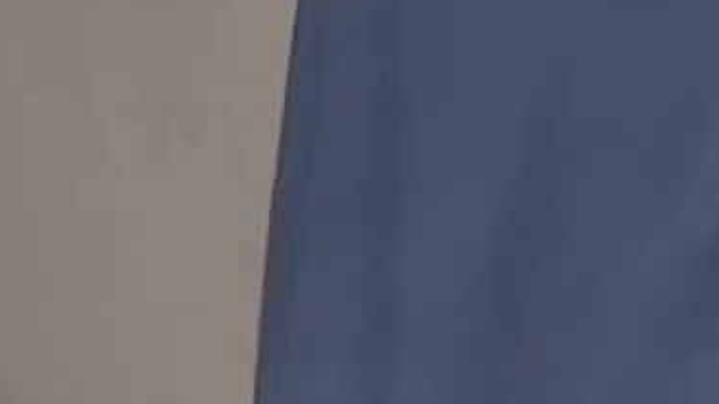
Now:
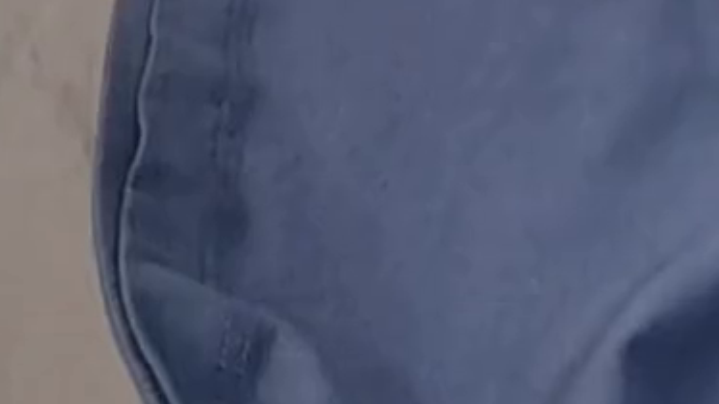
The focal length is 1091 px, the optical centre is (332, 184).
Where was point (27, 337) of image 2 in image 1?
[194, 388]
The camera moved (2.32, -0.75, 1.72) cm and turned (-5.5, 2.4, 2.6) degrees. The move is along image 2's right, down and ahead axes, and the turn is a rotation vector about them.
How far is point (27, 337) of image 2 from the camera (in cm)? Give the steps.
In image 1: (194, 388)
Lens distortion: too large to triangulate
Depth by eye ≈ 20.7 cm
